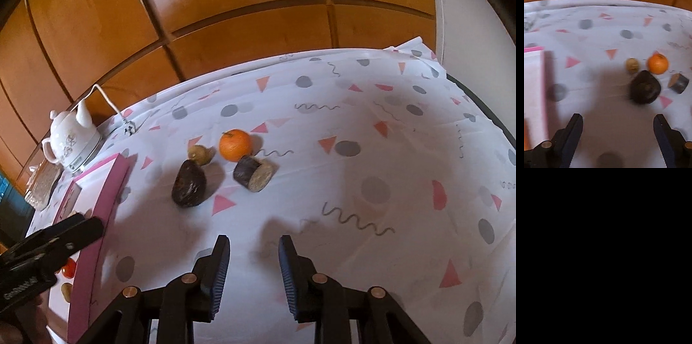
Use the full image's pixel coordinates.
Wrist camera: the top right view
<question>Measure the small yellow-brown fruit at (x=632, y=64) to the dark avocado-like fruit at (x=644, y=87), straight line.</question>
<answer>5.3 cm</answer>
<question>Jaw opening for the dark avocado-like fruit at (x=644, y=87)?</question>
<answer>4.5 cm</answer>
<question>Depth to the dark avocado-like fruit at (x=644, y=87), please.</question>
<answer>20.4 cm</answer>
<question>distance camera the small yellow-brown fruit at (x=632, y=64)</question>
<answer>24.1 cm</answer>
